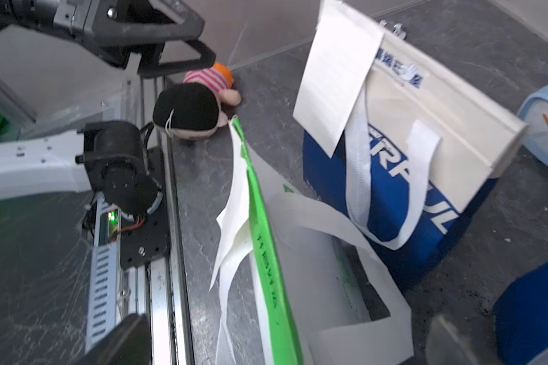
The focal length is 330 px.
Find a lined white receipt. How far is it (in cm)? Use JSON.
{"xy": [348, 37], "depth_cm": 29.8}
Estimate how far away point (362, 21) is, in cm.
28.2
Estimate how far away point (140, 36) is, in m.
0.25
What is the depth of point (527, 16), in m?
0.65
